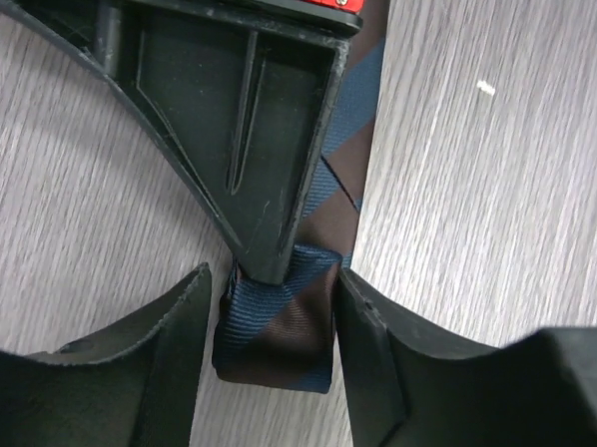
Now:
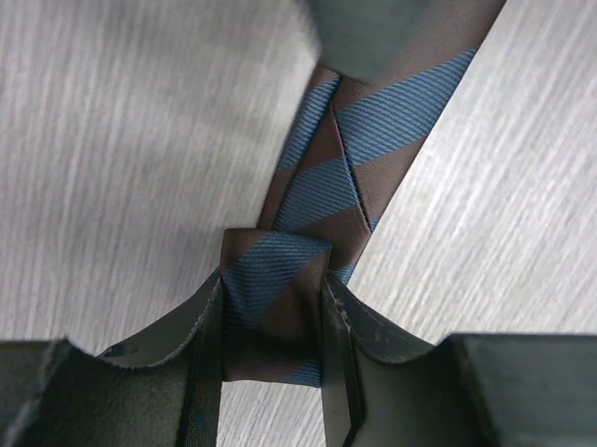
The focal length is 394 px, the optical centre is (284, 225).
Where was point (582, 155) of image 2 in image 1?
[436, 218]
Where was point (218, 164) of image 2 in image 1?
[89, 251]
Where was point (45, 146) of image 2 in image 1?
out of view
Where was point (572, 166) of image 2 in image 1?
[430, 229]
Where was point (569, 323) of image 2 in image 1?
hidden
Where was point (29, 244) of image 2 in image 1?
out of view
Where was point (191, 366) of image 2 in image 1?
on the gripper
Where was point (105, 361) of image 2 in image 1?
on the gripper
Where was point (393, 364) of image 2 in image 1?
on the gripper
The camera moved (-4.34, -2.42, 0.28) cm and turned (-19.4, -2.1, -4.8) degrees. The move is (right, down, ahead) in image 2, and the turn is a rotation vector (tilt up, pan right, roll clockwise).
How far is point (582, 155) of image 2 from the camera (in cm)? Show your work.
In image 1: (436, 218)
Lens distortion: small
Without the rotation = (436, 218) rotated by (19.4, 2.1, 4.8) degrees = (469, 92)
Parallax in x = 469 − 582 = -113 px
Pixels from centre = 469 − 284 = 185 px
Depth = (focal length × move right − pixels from centre × move ahead) ÷ parallax = (394 × (-4.34) − 185 × 0.28) ÷ (-113) = (-1709.96 − 51.8) ÷ (-113) = -1761.76 ÷ (-113) = 15.6 cm
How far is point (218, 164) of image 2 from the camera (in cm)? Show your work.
In image 1: (89, 251)
Lens distortion: small
Without the rotation = (89, 251) rotated by (19.4, 2.1, 4.8) degrees = (103, 99)
Parallax in x = 103 − 218 = -115 px
Pixels from centre = 103 − 284 = -181 px
Depth = (focal length × move right − pixels from centre × move ahead) ÷ parallax = (394 × (-4.34) − (-181) × 0.28) ÷ (-115) = (-1709.96 − (-50.68)) ÷ (-115) = -1659.28 ÷ (-115) = 14.4 cm
